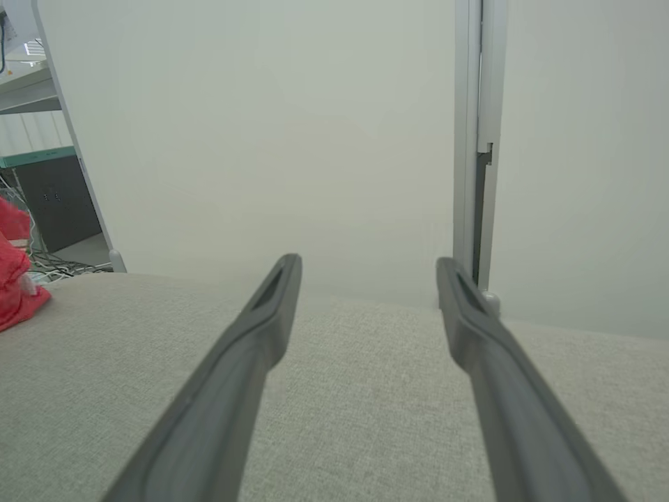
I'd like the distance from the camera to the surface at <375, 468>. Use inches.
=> Close to 7.3 inches.
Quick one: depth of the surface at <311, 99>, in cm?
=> It's 59.5 centimeters away.
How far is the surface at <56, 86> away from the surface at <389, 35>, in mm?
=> Approximately 875 millimeters.
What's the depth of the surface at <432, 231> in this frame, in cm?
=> It's roughly 58.4 centimeters from the lens.
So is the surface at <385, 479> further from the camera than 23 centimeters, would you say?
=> no
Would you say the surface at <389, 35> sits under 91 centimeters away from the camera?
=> yes
